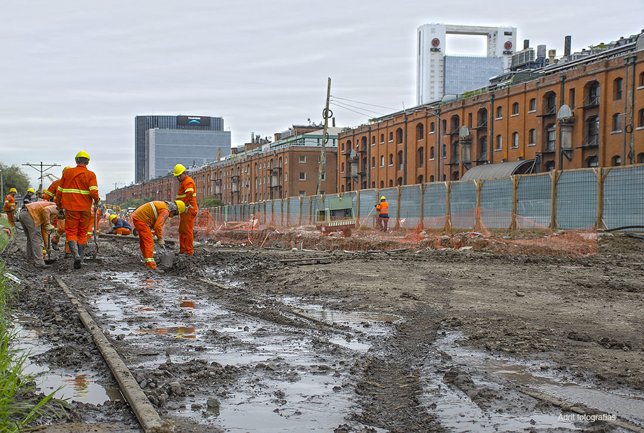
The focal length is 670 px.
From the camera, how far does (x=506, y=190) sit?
2708 cm

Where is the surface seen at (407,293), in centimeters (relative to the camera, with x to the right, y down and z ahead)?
(133, 120, 1044)

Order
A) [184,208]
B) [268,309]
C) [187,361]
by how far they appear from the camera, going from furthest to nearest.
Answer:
[184,208] > [268,309] > [187,361]

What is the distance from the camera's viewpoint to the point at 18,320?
8.06 m

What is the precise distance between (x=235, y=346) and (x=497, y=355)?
255 centimetres

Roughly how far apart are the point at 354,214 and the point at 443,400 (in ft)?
101

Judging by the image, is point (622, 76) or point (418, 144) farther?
point (418, 144)

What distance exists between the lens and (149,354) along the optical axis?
6242 millimetres

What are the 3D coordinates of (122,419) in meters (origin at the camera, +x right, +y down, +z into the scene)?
(-1.31, 1.33, 4.40)

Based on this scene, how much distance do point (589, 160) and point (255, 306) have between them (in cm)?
4596

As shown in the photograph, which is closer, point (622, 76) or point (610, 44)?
point (622, 76)

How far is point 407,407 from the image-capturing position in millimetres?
4746

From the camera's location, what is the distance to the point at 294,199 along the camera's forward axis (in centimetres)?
4344

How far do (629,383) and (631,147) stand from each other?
40196 millimetres

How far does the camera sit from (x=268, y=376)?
18.2 ft

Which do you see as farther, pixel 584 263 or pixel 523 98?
pixel 523 98

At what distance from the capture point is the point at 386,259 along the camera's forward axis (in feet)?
56.7

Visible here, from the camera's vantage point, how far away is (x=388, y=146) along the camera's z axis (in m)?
75.1

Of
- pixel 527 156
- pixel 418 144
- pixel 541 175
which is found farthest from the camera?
pixel 418 144

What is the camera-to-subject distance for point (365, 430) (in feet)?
13.9

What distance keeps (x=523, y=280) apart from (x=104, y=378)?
29.2ft

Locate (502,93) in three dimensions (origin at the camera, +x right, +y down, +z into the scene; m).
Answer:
(15.69, -10.68, 58.38)

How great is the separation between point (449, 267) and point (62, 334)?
979 cm
